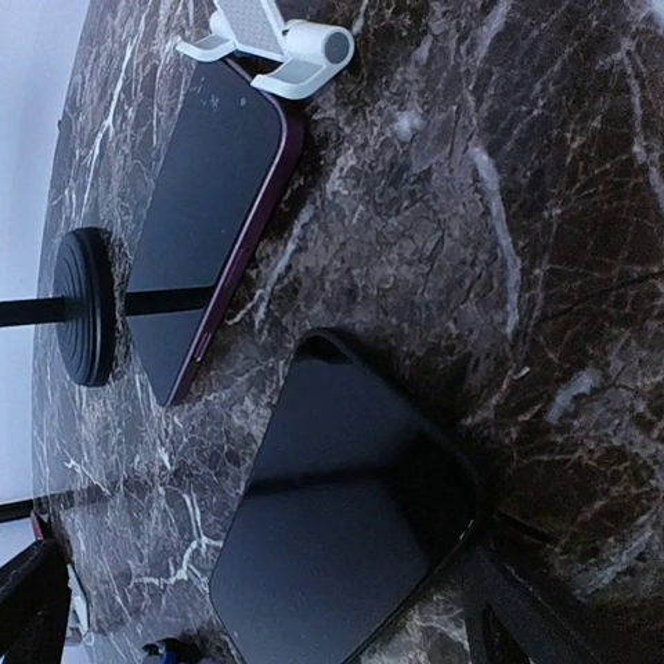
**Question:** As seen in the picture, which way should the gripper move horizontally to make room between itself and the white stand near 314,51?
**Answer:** left

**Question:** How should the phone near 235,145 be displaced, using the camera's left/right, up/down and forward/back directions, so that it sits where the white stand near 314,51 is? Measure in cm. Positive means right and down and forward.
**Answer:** +2.2, -1.3, -3.6

